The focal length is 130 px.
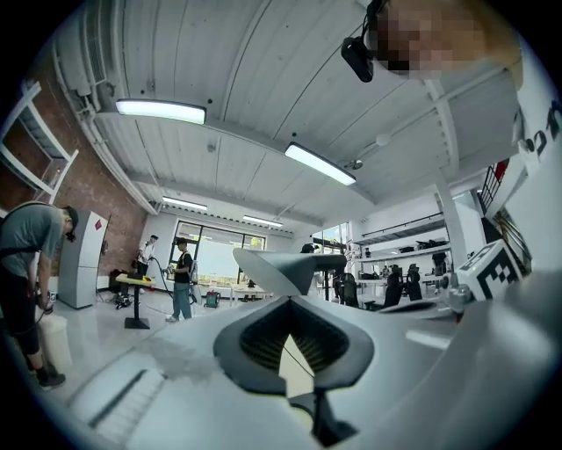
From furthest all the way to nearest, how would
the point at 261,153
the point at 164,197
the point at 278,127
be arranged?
the point at 164,197 > the point at 261,153 > the point at 278,127

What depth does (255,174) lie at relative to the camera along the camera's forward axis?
2.16 meters

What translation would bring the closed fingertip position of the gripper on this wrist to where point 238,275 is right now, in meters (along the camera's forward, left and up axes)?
(4.029, 1.501, -1.564)

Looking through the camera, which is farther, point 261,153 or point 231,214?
point 231,214

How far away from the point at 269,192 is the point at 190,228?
302.7cm

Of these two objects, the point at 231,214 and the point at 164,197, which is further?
the point at 231,214

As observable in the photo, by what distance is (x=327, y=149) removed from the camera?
1.57m

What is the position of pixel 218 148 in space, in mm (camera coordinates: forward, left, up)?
(1633, 935, 1122)

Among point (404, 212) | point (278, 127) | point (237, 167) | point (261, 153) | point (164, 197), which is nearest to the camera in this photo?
point (278, 127)

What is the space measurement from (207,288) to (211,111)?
164.35 inches

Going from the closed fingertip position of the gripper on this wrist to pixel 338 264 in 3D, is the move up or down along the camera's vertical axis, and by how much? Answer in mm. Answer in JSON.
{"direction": "down", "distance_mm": 38}

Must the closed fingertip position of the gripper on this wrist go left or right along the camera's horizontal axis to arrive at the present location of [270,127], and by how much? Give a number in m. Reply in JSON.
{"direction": "left", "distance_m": 0.163}

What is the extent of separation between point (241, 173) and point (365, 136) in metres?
1.93

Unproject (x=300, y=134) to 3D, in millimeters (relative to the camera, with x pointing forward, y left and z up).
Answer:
(1387, -207, 1110)

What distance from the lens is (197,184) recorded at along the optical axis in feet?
7.91

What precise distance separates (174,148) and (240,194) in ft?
5.08

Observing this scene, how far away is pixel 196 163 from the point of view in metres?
1.88

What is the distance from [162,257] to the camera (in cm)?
307.1

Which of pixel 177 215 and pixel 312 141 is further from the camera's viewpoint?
pixel 177 215

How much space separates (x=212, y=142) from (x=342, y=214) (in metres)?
3.09

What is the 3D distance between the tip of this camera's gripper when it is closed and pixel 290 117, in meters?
1.65

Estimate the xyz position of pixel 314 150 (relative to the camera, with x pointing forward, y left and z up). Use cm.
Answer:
(160.5, -42.0, 102.0)

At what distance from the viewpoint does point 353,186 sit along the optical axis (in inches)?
82.91

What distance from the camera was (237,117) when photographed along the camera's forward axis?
1.19m

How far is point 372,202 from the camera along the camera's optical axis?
2357mm

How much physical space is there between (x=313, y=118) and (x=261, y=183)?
1.46m

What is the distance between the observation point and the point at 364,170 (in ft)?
5.92
